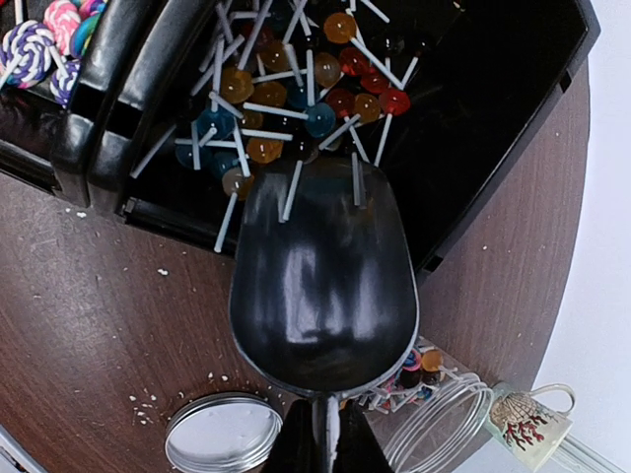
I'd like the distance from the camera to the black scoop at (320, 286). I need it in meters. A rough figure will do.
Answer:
0.11 meters
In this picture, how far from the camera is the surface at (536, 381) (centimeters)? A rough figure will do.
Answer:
58 centimeters
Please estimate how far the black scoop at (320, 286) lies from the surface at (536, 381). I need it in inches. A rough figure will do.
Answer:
29 inches
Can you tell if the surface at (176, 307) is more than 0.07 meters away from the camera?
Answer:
yep
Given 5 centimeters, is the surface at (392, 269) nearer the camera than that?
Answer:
nope
